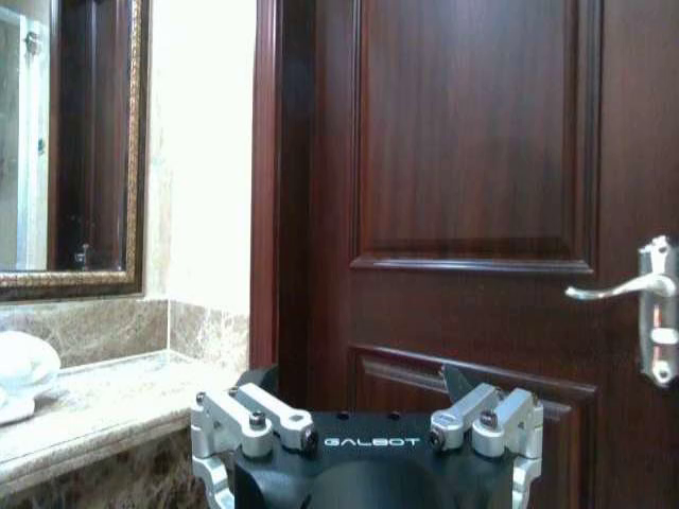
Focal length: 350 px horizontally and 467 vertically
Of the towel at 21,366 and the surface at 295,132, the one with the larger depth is the surface at 295,132.
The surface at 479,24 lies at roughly 61.5 centimetres from the camera.
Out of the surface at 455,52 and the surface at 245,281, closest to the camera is the surface at 455,52.
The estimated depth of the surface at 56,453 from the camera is 51.5 centimetres.
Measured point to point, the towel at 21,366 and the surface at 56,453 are 15.9 centimetres apart.
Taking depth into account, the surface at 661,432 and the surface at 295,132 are 74.7 centimetres apart.
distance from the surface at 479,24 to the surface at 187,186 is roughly 80.8 centimetres
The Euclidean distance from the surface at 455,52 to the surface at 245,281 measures 58.2 centimetres.
